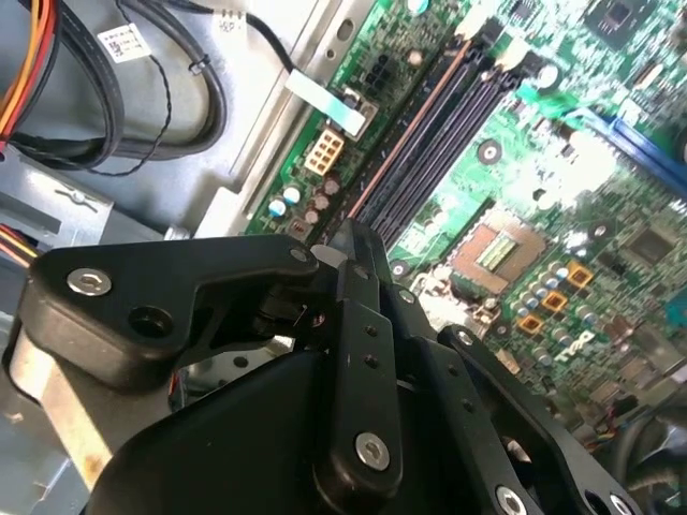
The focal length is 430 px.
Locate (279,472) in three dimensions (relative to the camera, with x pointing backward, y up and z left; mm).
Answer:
(-61, -31, 9)

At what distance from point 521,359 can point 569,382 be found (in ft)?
0.129

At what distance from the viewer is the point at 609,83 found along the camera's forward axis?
0.605ft

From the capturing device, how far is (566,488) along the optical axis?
0.260ft

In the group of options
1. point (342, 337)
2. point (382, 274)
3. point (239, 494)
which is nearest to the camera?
point (239, 494)

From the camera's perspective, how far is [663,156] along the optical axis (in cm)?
19.1

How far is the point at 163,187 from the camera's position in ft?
0.729

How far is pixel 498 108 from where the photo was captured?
0.190 metres

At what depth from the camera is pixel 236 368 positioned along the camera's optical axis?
27.4 cm

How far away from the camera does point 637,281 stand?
231 millimetres

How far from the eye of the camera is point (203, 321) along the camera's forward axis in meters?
0.091

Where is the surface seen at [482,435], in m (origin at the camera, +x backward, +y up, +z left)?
(-0.076, -0.032, -0.025)

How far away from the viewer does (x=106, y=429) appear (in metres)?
0.060

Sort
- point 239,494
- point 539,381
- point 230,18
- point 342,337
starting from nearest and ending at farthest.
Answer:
point 239,494 < point 342,337 < point 230,18 < point 539,381

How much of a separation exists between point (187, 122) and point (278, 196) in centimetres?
5.9

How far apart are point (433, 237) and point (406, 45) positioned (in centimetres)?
9.2

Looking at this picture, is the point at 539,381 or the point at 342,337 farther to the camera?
the point at 539,381

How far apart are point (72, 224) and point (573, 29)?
222 mm

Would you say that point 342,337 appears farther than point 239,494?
Yes

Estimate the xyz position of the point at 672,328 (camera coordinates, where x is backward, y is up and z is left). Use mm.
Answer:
(-235, -40, -185)

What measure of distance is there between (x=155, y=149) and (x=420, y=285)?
150 mm
